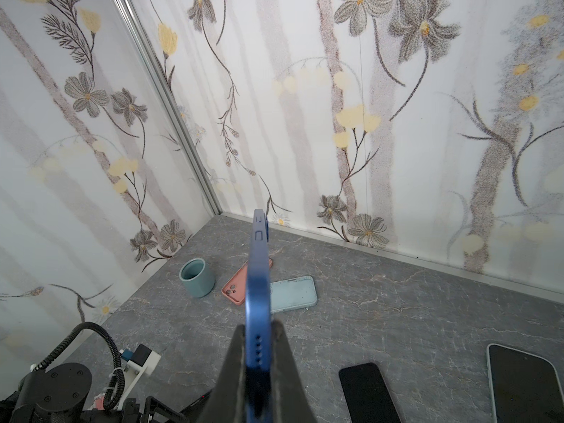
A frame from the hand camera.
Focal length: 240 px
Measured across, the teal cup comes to 8 cm.
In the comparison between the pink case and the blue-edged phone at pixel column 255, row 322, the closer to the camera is the blue-edged phone.
